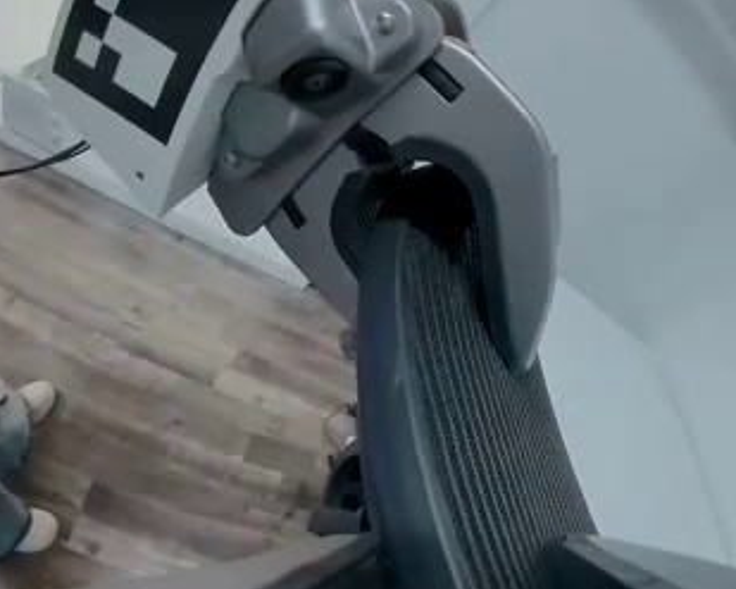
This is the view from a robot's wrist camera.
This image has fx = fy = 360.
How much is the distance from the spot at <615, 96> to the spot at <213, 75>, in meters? 1.346 meters
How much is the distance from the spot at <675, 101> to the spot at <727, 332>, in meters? 0.830 meters
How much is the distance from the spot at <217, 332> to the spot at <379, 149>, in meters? 1.365 meters
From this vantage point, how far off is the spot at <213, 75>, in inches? 4.9 inches
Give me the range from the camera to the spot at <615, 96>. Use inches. 38.5 inches
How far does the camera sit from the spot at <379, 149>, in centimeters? 14.0 centimeters
